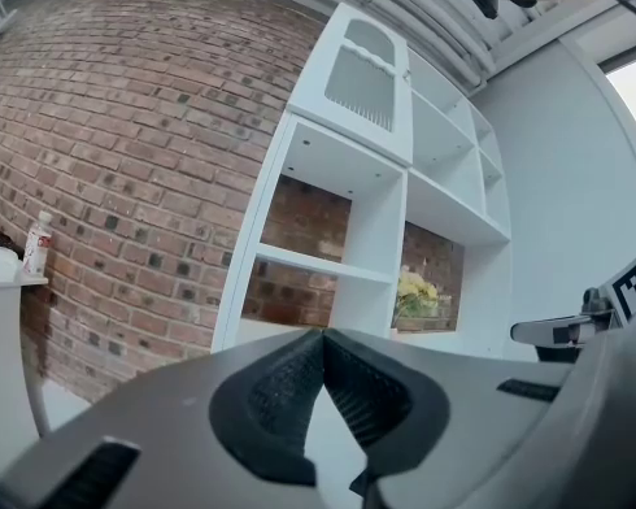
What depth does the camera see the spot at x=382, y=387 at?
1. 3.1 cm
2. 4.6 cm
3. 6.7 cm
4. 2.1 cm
3
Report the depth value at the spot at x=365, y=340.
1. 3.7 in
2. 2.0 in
1
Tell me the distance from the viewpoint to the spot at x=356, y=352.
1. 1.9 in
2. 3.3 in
2
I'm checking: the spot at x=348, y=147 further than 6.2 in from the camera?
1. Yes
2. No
1
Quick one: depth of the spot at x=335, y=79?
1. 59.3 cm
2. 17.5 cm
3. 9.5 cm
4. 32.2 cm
4
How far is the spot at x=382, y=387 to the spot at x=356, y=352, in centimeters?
2.0 cm
